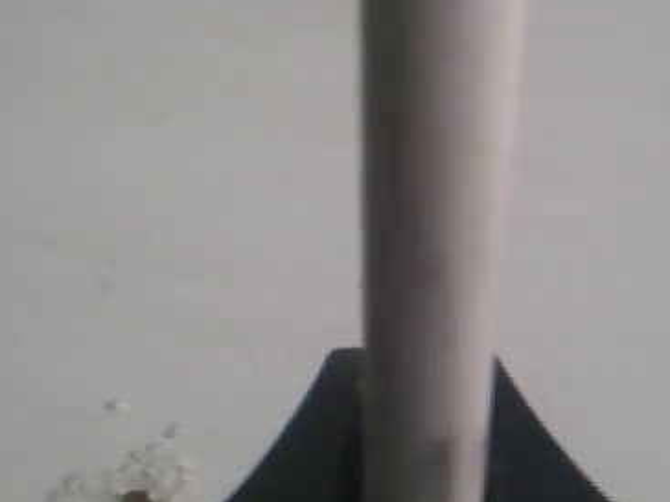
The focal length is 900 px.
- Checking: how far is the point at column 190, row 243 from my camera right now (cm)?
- About 29 centimeters
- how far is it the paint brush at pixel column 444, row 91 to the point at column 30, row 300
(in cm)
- About 24 centimeters
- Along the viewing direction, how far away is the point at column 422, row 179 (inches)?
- About 3 inches
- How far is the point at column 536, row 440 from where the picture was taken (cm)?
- About 9 centimeters
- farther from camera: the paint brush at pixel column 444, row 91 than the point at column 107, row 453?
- No
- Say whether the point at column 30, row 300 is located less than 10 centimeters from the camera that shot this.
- No
